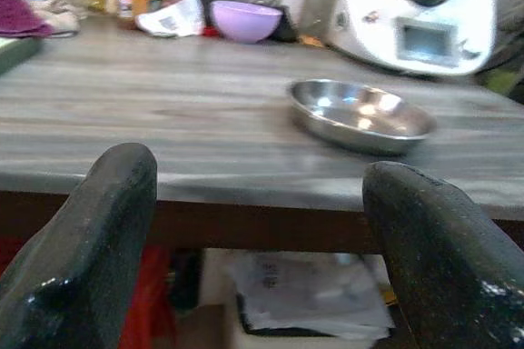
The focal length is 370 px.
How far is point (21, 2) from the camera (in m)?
0.50
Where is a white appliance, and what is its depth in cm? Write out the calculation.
Pixel: (393, 21)
Edge pixels: (334, 1), (495, 1)
Size in the image = 495 - 334 = 161 px
Actual size: about 30.7 cm
Distance from the camera = focal length * actual size / size in the image = 370 * 30.7 / 161 = 70.6 cm
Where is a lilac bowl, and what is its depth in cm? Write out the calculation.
Pixel: (258, 19)
Edge pixels: (211, 17), (275, 27)
Size in the image = sqrt((275 - 211)^2 + (27 - 17)^2) = 65 px
Actual size: about 12.7 cm
Distance from the camera = focal length * actual size / size in the image = 370 * 12.7 / 65 = 72.3 cm
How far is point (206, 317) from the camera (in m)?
0.96
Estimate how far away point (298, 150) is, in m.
0.33
